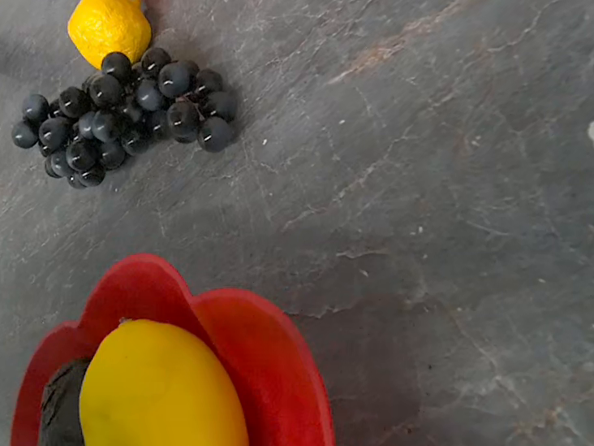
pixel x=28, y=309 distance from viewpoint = 41.3 cm
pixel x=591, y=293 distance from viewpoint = 18.5 cm
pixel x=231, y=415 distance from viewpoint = 22.2 cm
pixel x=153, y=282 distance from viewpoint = 24.2 cm
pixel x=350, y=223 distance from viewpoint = 24.2 cm
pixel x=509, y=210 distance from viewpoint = 20.4 cm
